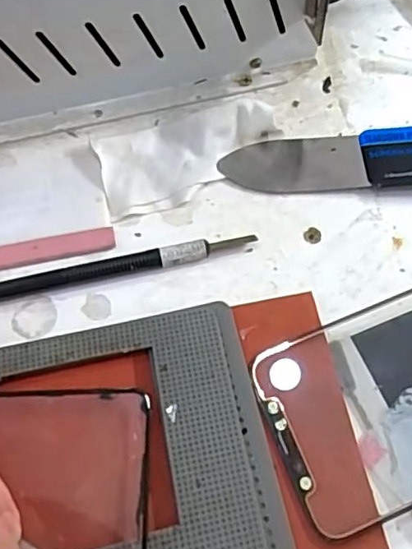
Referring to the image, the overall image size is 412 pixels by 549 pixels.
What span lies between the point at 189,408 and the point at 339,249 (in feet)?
0.306

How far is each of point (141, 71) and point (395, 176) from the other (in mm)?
128

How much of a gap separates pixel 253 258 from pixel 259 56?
106 mm

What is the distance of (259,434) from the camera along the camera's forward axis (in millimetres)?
213

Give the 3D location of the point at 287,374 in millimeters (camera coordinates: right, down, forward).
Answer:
(31, 36, 221)

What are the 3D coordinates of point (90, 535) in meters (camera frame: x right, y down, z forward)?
(-0.035, 0.080, 0.197)

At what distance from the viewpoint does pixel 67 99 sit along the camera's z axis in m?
0.273

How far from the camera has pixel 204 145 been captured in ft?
0.882

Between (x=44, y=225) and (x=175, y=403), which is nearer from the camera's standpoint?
(x=175, y=403)

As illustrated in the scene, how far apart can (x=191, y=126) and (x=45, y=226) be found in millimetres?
80

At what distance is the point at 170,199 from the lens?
260 millimetres

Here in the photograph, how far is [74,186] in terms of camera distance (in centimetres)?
26.1

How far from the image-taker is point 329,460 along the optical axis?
210 millimetres

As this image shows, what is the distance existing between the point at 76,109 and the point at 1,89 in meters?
0.035

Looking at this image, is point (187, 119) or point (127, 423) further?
point (187, 119)

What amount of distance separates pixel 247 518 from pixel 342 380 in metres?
0.060

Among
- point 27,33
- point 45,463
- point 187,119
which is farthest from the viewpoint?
point 187,119

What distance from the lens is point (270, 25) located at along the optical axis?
0.869 feet

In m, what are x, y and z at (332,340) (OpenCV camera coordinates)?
(0.050, 0.025, 0.231)

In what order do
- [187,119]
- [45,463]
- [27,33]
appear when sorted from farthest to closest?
[187,119]
[27,33]
[45,463]

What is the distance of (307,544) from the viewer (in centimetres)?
19.9

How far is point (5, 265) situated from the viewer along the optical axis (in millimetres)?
246
